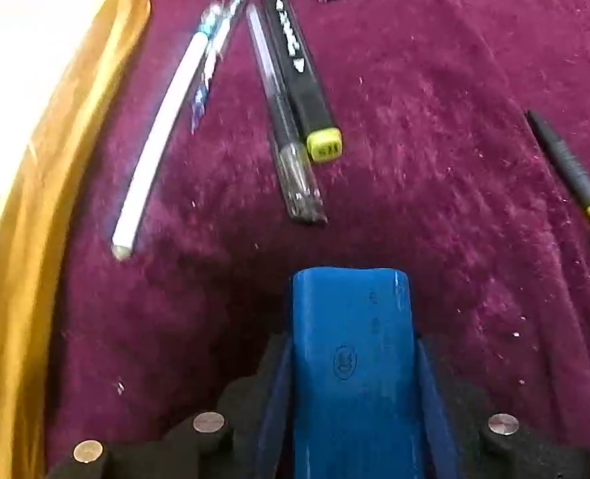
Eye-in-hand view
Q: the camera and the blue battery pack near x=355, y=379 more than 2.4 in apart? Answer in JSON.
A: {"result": true}
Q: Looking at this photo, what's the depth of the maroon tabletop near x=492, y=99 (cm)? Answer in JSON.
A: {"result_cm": 16.5}
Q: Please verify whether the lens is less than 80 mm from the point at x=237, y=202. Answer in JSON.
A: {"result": false}
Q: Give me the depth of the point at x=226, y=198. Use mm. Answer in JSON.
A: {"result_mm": 155}
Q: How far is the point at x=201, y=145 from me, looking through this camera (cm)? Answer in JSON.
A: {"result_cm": 16.8}
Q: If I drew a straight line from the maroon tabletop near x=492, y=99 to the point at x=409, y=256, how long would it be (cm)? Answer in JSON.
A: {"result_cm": 9.2}
